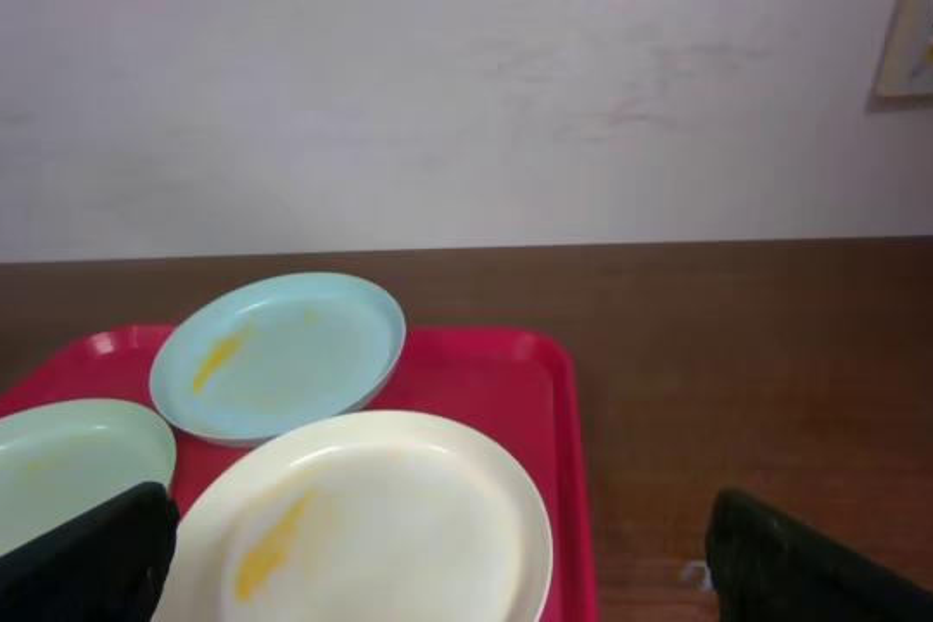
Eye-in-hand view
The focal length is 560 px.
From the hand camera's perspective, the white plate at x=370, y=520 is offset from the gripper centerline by 16cm down.
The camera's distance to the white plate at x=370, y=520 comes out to 30cm.
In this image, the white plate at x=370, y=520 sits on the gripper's left.
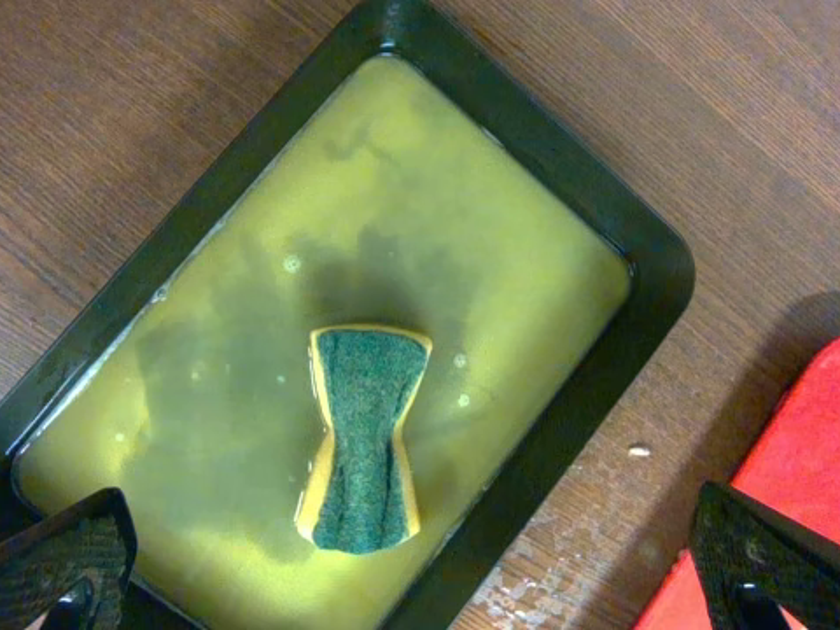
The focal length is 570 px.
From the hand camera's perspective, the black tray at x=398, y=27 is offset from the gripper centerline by 8cm up.
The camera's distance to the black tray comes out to 25cm.
